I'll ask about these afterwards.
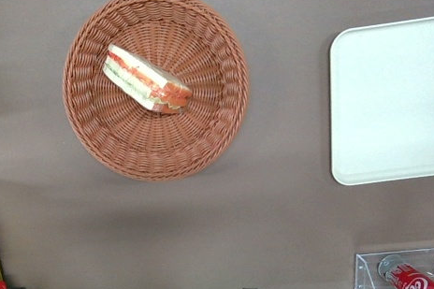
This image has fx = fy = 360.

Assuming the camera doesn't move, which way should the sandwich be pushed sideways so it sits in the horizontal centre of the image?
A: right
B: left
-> A
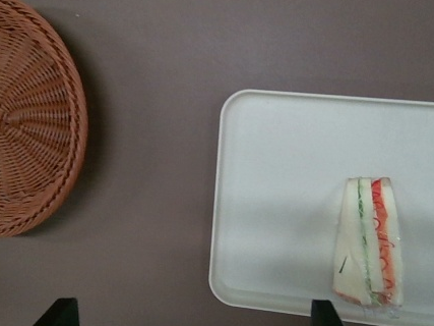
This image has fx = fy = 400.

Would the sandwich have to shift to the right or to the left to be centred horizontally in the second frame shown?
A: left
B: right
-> A
